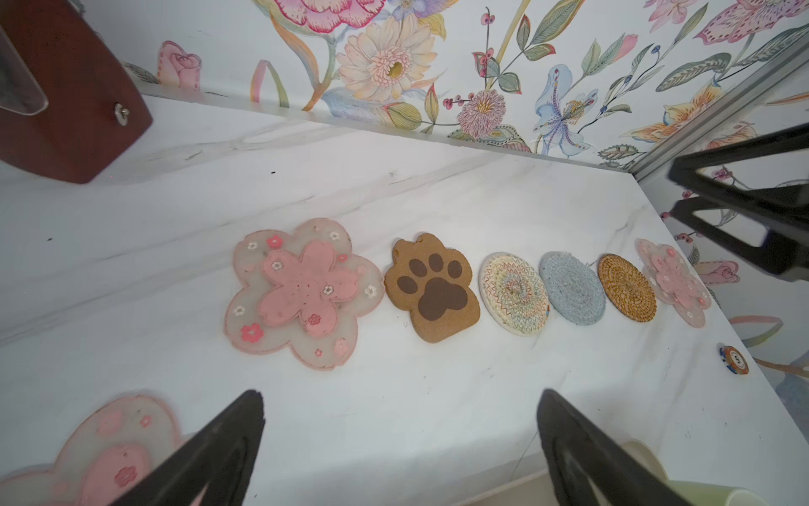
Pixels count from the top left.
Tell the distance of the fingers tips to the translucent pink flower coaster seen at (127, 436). I'd put it at 23.3 cm.
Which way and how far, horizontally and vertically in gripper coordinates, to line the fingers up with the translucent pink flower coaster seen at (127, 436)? Move the gripper 19.2 cm left and 11.5 cm down.
